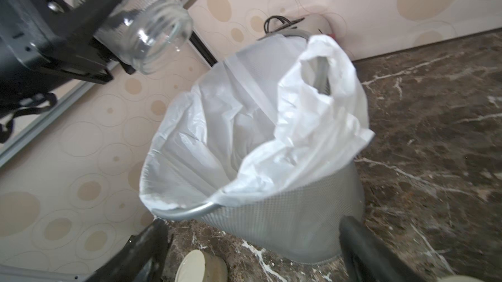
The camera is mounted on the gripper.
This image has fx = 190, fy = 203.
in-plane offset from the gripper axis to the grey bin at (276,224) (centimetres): right by 2.4, then down by 10.3
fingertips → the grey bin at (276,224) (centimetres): 13.1
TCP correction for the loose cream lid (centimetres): left by 9.9, then down by 30.1
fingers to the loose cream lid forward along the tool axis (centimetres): 13.1
